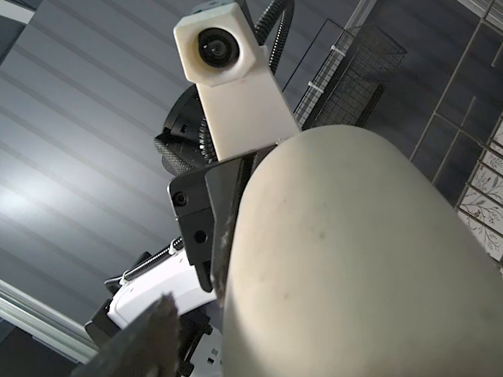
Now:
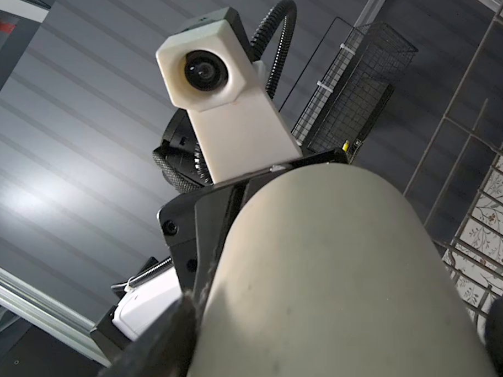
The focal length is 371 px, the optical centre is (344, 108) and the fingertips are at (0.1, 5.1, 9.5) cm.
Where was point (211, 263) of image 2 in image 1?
[229, 217]
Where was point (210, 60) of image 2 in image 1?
[223, 38]
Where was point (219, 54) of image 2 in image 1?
[232, 32]
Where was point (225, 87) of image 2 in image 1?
[236, 64]
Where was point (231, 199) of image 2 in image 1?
[241, 167]
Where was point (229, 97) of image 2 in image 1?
[239, 74]
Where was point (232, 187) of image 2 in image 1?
[240, 159]
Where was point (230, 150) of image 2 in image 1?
[237, 127]
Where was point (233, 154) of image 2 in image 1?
[238, 131]
